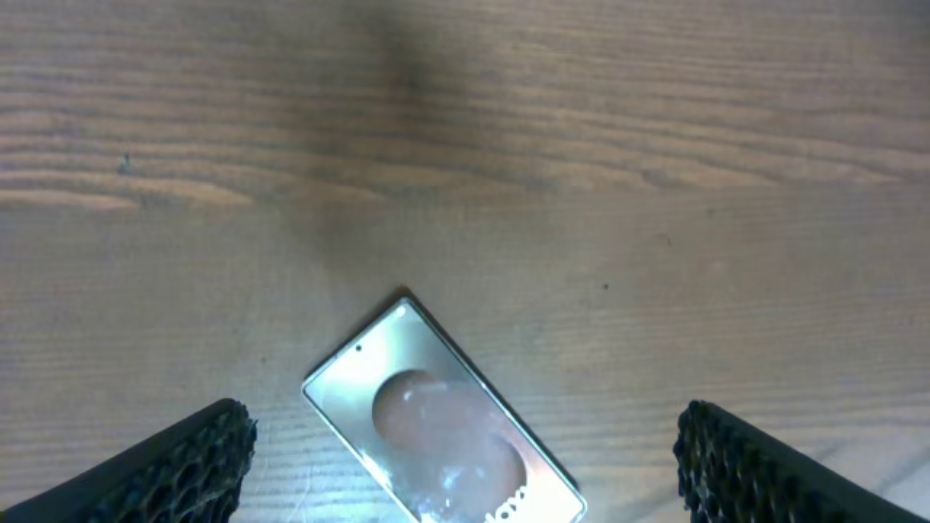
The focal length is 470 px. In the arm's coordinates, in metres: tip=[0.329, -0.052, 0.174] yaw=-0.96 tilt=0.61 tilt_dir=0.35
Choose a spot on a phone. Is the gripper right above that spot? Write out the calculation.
Phone: pixel (398, 392)
Going straight down, the gripper lands at: (411, 363)
Offset right in the image ≈ -0.006 m
Offset up in the image ≈ -0.016 m
Image right, in the arm's axes = (cos(yaw), sin(yaw)) = (cos(-0.96), sin(-0.96)) = (0.574, -0.819)
Image up, in the arm's axes = (-sin(yaw), cos(yaw)) = (0.819, 0.574)
Move = offset right × image right + offset up × image up = -0.006 × (0.574, -0.819) + (-0.016) × (0.819, 0.574) = (-0.017, -0.004) m
Target = tip + move = (0.329, -0.052) + (-0.017, -0.004) = (0.312, -0.056) m
Length of the move = √((-0.017)² + (-0.004)²) = 0.017 m
Lined up (within 0.02 m)? 0.017 < 0.02, so yes
